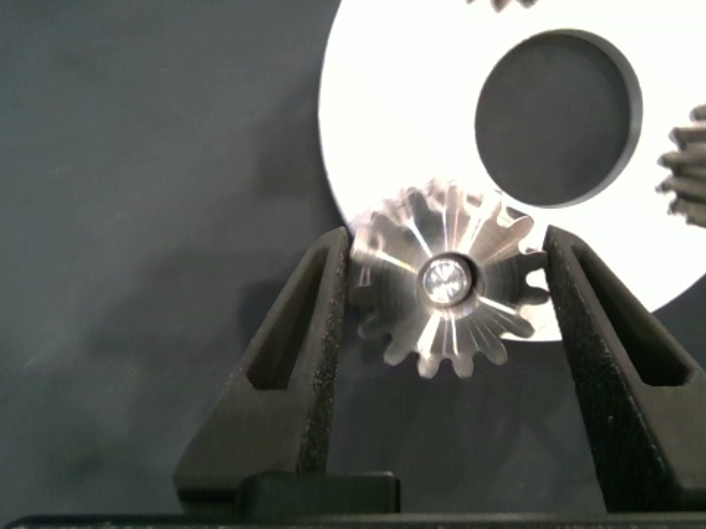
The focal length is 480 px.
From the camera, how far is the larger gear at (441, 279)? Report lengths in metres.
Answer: Somewhere near 0.110 metres.
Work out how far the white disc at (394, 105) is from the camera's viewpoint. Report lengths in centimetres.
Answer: Close to 13.8 centimetres.
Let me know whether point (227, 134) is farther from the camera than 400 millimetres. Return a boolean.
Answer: false
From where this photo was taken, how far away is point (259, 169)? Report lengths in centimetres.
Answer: That's 15.4 centimetres.
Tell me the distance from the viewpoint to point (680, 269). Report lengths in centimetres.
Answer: It's 13.9 centimetres away.
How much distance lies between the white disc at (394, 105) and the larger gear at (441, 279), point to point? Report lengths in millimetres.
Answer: My estimate is 58 millimetres.
